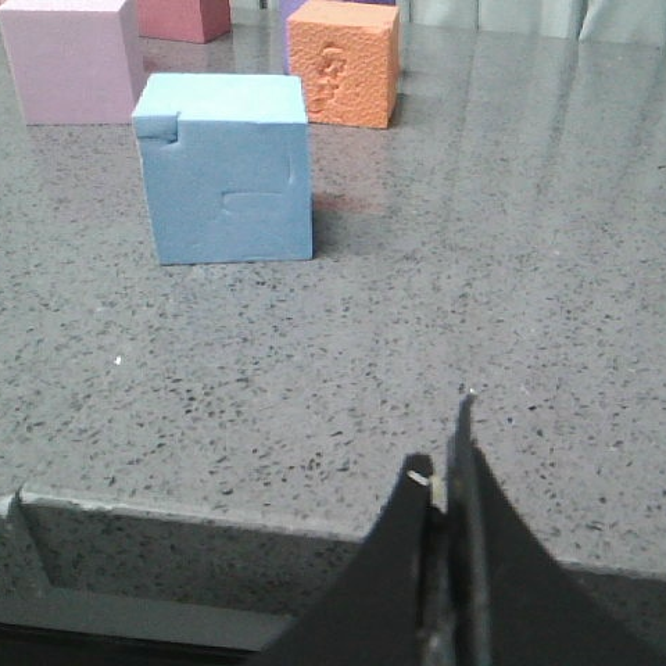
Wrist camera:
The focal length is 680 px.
Prompt: What gripper opening do I need for the paler block at (222, 138)?
Response: About 0.060 m

Prompt: Need depth of the paler block at (222, 138) from the camera.
Response: About 0.253 m

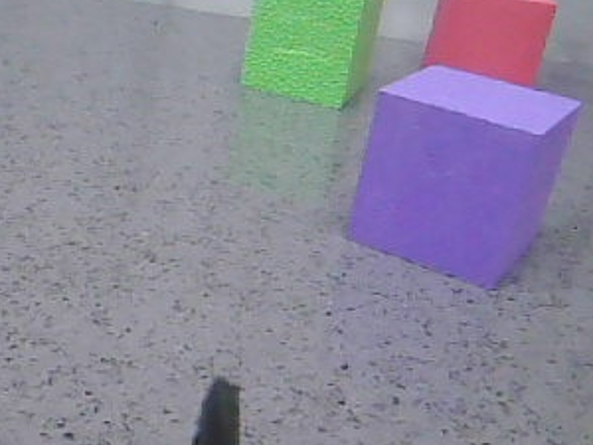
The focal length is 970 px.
Prompt: What gripper opening do I need for the purple cube at (463, 155)?
Response: About 0.070 m

Prompt: Need depth of the purple cube at (463, 155) from the camera.
Response: About 0.341 m

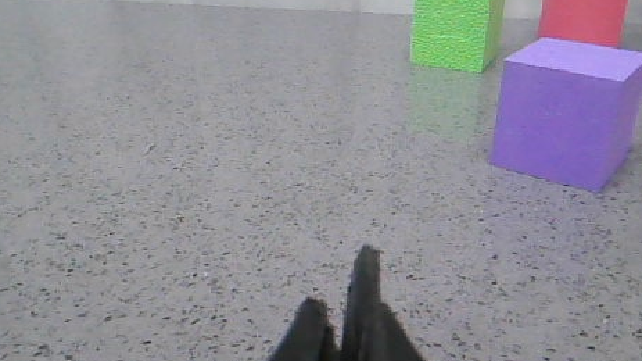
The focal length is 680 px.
Prompt: Need depth of the purple cube at (570, 95) from the camera.
Response: About 0.337 m

